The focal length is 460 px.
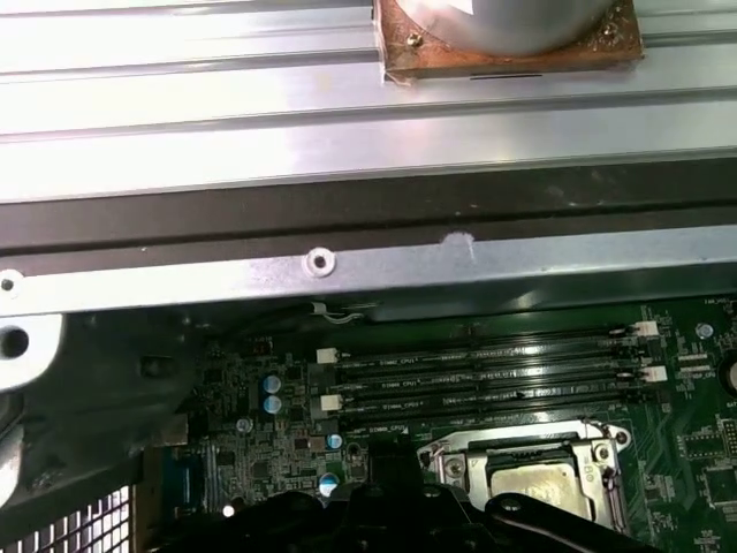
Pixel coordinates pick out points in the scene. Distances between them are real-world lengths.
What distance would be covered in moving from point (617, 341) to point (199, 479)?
0.674 ft

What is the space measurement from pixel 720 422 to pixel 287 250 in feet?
0.801

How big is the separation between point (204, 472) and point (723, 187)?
0.213 m

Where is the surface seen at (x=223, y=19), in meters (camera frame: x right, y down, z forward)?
(-0.085, -0.158, 0.272)

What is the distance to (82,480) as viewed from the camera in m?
0.139

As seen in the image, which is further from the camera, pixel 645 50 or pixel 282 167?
pixel 645 50

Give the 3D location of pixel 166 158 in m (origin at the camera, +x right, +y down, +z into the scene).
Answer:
(-0.111, -0.068, 0.252)

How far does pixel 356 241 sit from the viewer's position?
7.5 cm

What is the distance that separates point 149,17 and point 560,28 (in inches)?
9.46

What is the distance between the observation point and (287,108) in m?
0.263

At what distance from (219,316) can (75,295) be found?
82 millimetres

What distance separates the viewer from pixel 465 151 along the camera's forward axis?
0.263m

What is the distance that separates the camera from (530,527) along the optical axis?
0.102 metres

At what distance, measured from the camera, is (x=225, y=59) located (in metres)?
0.267

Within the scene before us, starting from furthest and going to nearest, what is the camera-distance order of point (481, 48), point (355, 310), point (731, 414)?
1. point (481, 48)
2. point (731, 414)
3. point (355, 310)

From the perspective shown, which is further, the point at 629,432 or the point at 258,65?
the point at 258,65

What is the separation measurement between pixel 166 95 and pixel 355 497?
247mm

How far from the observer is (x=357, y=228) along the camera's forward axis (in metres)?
0.076

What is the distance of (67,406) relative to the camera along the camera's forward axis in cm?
10.2

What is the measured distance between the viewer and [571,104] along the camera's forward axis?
0.270 m

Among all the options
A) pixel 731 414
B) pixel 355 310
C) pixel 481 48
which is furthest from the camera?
pixel 481 48

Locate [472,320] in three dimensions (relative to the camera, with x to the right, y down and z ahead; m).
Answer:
(0.052, 0.019, 0.222)

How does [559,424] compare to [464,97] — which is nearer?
[559,424]
